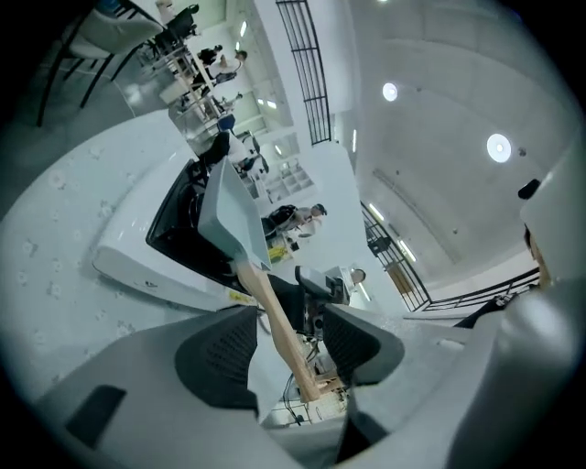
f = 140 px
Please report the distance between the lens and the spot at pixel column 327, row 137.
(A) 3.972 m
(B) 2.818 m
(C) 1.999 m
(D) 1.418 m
A
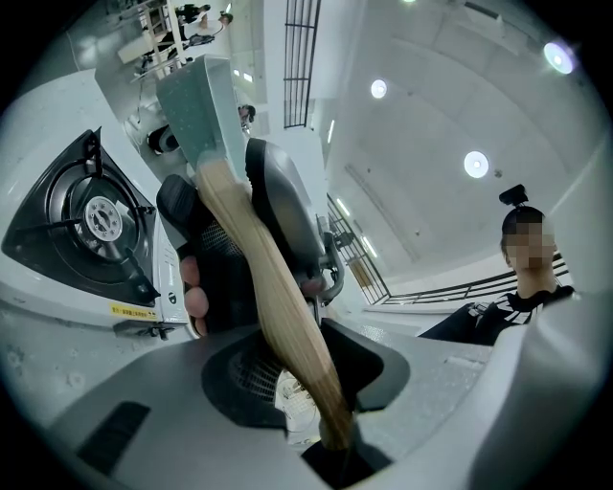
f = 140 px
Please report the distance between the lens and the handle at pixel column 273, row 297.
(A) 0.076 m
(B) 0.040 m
A
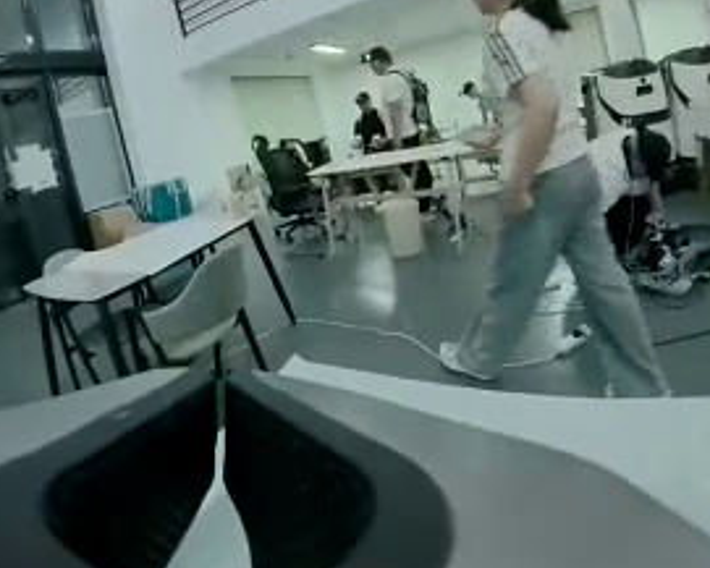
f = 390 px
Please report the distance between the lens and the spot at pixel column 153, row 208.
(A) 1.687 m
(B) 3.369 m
B
